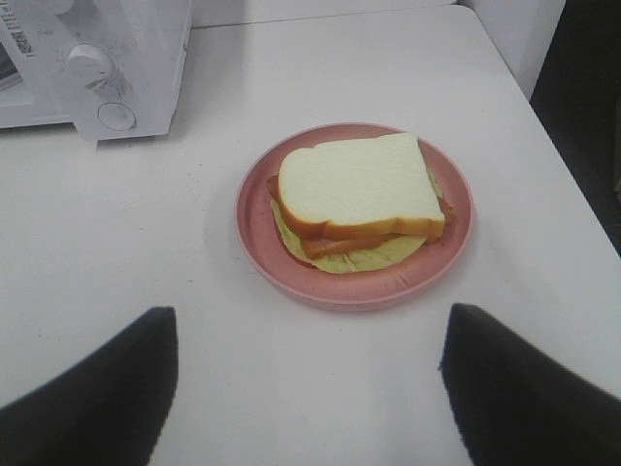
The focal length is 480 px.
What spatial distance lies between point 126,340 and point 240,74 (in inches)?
22.09

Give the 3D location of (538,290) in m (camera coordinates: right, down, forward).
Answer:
(0.184, 0.061, 0.395)

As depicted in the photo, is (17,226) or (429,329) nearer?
(429,329)

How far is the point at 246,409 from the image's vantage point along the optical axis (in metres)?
0.348

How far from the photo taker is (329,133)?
0.487 meters

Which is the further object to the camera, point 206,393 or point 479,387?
point 206,393

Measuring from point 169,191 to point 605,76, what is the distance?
1739mm

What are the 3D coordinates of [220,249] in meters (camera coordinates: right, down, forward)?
(-0.082, 0.031, 0.439)

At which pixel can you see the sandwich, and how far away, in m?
[355, 198], 0.399 m

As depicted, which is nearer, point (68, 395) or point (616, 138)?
point (68, 395)

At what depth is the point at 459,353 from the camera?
111mm

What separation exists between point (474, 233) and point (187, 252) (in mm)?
259

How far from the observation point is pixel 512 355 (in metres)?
0.092

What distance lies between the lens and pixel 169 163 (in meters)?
0.517

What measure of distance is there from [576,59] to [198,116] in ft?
5.417

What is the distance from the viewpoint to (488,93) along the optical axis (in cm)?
56.4

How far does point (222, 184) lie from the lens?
0.492 meters

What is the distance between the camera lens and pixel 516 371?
87mm
